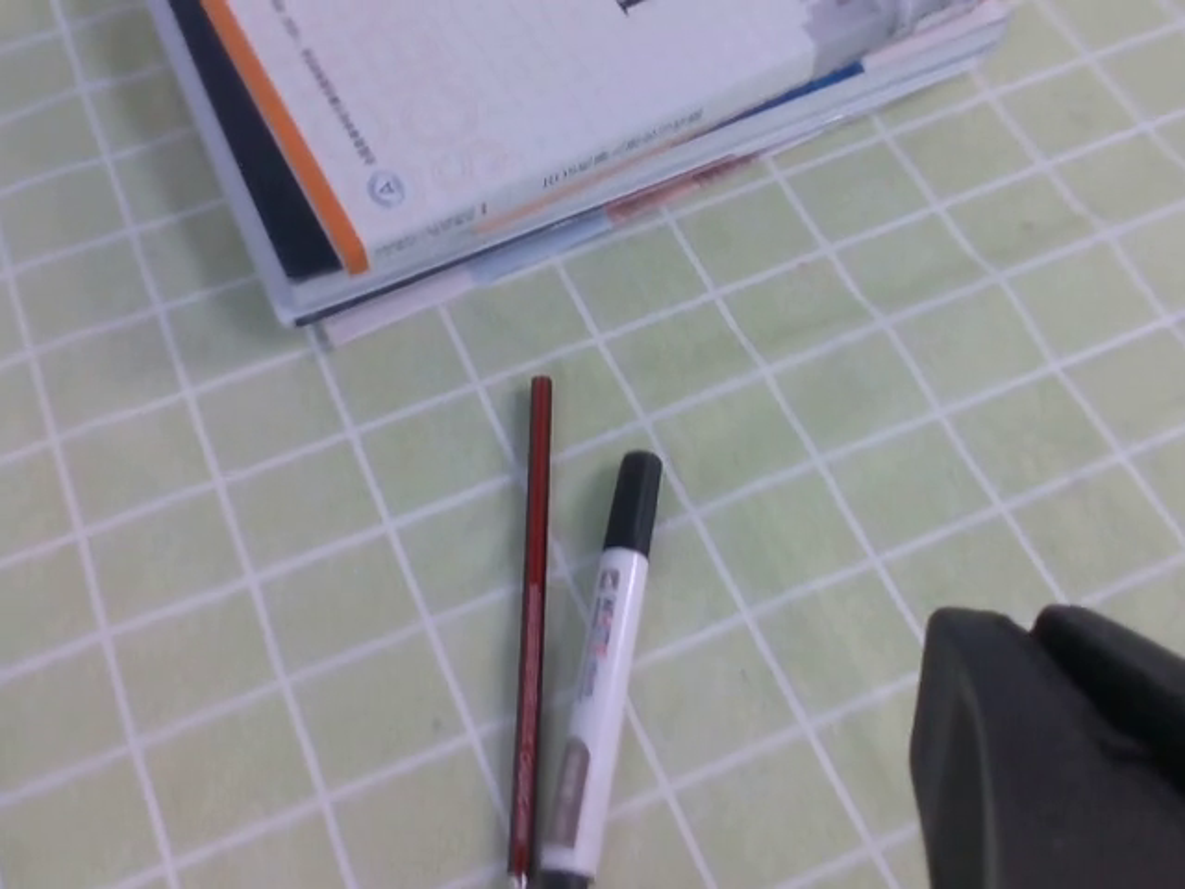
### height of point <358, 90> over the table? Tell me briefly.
It's 6.1cm up.

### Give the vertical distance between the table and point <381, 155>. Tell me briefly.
Its height is 6.0cm.

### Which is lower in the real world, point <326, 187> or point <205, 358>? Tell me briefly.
It's point <205, 358>.

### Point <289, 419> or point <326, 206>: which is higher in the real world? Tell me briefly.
It's point <326, 206>.

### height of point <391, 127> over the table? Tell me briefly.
Its height is 6.0cm.

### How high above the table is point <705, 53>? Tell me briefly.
It's 5.9cm up.

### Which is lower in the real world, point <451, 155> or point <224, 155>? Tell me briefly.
Point <224, 155> is lower.

